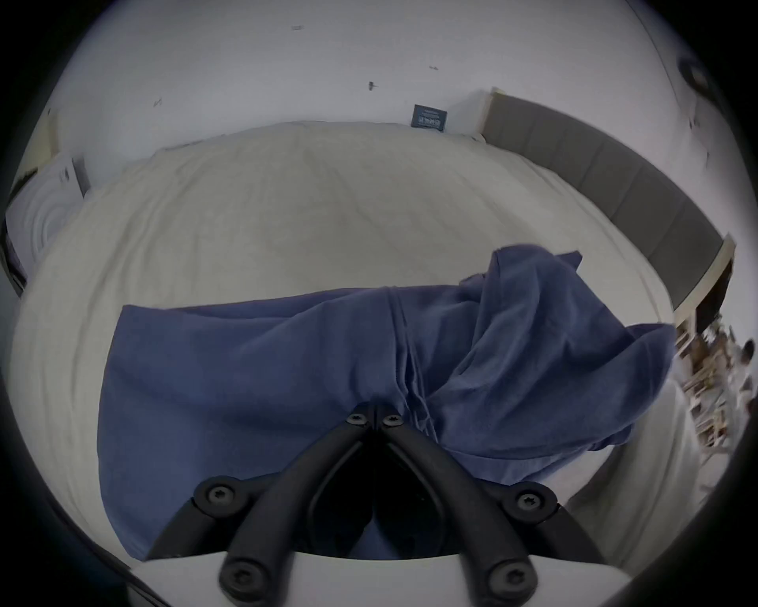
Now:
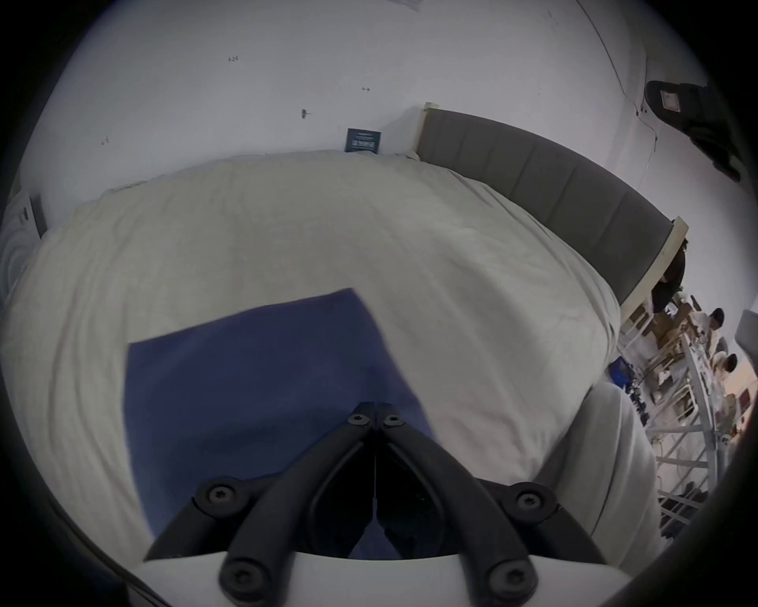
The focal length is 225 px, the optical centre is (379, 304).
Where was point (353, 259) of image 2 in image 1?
[457, 218]
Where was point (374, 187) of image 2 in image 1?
[456, 160]
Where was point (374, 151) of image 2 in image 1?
[440, 129]
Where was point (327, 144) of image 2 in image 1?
[393, 117]
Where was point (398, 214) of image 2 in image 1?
[485, 187]
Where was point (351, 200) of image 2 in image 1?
[439, 167]
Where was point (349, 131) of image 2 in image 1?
[416, 107]
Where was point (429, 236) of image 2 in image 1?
[517, 212]
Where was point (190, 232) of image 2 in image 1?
[273, 175]
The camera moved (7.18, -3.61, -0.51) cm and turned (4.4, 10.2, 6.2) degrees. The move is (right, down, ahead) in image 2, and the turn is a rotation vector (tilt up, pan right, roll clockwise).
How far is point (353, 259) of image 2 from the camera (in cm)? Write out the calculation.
Same point in image 1: (457, 218)
Lens distortion: too large to triangulate
Estimated depth ≈ 28.2 cm
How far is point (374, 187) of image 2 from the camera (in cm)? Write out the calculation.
Same point in image 1: (456, 160)
Lens distortion: too large to triangulate
Estimated depth ≈ 47.8 cm
